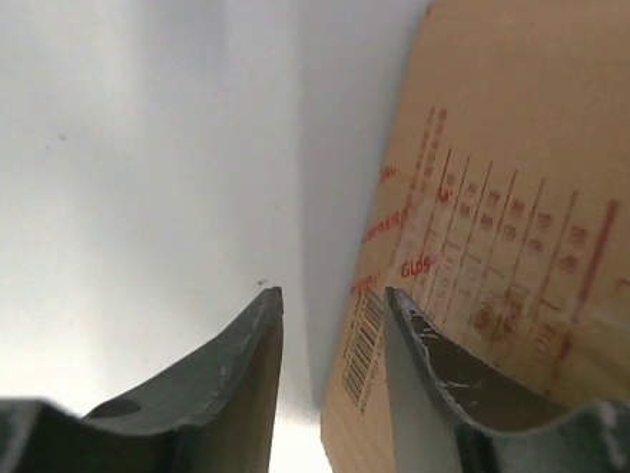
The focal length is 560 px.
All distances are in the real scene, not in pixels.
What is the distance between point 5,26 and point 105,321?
9.3 cm

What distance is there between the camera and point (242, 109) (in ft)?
0.591

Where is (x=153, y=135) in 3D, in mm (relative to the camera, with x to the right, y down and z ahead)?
(-51, -31, 174)

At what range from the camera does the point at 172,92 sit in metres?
0.172

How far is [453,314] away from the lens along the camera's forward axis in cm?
14.1

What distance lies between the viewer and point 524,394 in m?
0.078

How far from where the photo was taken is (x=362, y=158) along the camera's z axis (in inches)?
7.79

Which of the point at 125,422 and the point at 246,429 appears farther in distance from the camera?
the point at 246,429

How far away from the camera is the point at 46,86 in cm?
16.1

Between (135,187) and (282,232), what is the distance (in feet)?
0.168

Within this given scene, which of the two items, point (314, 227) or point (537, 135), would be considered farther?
point (314, 227)

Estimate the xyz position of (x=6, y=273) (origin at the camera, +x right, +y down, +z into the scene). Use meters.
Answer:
(-0.095, 0.011, 0.171)

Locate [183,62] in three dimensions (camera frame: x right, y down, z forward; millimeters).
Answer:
(-41, -53, 171)

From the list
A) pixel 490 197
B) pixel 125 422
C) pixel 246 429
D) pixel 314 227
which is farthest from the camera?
pixel 314 227

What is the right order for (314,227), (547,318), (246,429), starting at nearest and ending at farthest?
(246,429), (547,318), (314,227)

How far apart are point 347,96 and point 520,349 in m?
0.109

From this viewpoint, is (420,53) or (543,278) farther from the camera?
(420,53)

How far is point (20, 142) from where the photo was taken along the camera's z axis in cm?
16.2

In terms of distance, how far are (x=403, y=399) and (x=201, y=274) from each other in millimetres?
102

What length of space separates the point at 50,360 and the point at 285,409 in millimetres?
86

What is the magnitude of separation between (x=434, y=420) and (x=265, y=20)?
0.142m

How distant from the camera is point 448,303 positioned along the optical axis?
0.144 metres

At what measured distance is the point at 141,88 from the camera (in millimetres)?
169
